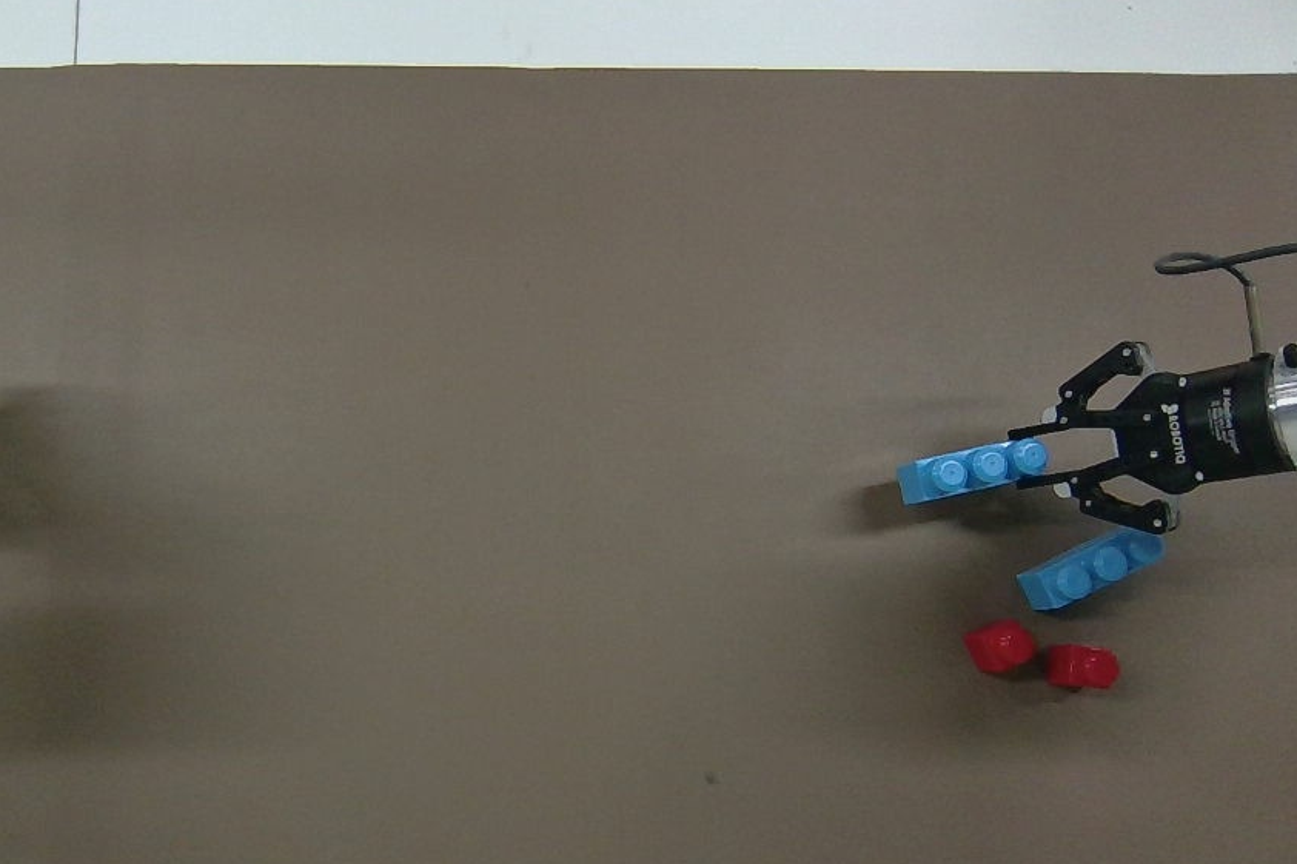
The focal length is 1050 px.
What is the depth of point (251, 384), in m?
0.875
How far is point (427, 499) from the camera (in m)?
0.860
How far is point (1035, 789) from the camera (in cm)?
83.9
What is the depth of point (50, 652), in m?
0.842
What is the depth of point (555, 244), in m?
0.887
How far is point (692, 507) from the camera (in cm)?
85.5
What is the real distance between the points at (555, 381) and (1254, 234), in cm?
60.1
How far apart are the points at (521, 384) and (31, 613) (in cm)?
43.5
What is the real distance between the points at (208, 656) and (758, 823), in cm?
45.7
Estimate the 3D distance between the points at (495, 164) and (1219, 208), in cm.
61.0
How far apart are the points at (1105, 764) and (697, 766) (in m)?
0.326
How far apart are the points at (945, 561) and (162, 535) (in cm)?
63.3
